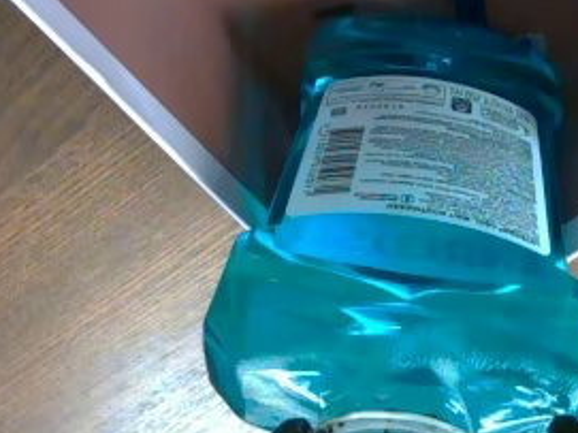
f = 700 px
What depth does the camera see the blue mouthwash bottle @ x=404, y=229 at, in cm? 13.5 cm
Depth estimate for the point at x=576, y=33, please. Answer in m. 0.217 m
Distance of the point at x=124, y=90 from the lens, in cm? 15.5 cm
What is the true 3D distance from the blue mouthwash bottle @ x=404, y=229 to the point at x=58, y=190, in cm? 17.6 cm
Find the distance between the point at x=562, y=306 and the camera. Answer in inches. 5.0 in
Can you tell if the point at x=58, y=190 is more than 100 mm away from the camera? yes
